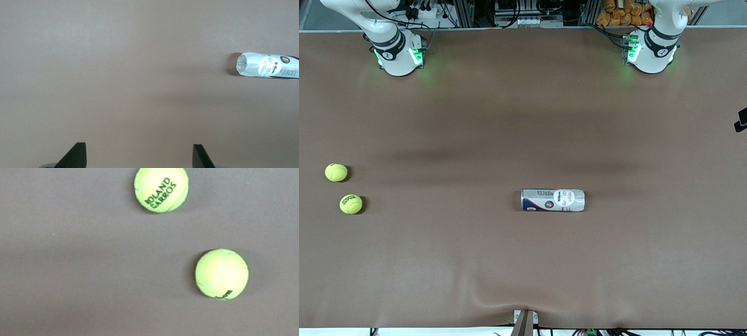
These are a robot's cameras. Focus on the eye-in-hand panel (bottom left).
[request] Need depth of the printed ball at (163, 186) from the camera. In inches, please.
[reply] Around 21.3 in.
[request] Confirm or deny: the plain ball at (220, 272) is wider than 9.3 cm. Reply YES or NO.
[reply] NO.
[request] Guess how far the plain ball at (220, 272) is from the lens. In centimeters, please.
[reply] About 56.5 cm.
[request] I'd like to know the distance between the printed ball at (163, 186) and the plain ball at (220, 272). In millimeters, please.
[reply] approx 131 mm
